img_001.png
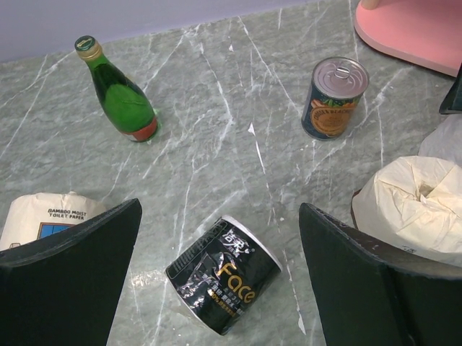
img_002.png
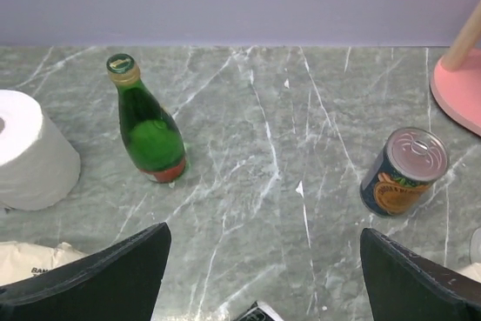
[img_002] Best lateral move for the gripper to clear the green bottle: right.
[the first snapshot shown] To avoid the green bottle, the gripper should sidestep right.
